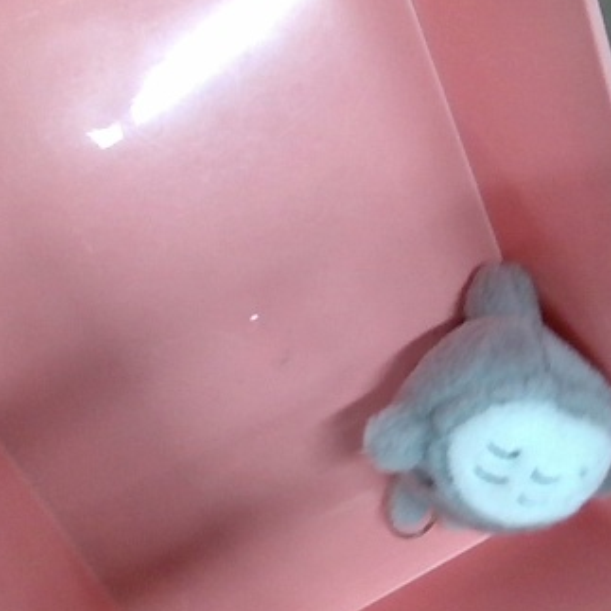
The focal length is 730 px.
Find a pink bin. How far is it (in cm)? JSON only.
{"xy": [125, 203], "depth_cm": 27.0}
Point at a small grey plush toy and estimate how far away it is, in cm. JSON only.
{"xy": [500, 434], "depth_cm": 26.4}
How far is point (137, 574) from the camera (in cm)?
31.6
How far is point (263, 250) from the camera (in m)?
0.289
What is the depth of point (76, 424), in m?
0.289
